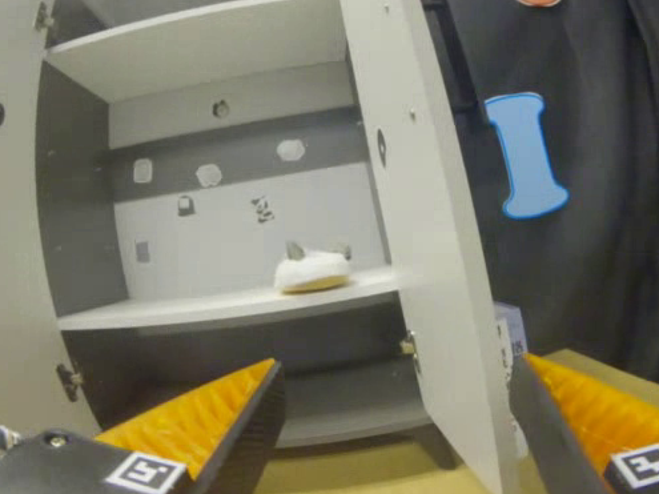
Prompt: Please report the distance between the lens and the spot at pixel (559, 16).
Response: About 82.6 cm

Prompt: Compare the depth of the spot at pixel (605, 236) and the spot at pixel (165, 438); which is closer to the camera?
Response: The spot at pixel (165, 438)

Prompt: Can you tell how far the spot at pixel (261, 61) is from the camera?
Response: About 73.0 cm

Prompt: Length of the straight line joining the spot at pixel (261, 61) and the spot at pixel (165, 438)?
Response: About 77.9 cm

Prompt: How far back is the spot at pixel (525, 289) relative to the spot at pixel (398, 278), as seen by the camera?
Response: About 40.7 cm

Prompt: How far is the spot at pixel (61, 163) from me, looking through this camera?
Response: About 58.9 cm

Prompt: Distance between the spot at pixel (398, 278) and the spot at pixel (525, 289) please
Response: About 54.8 cm

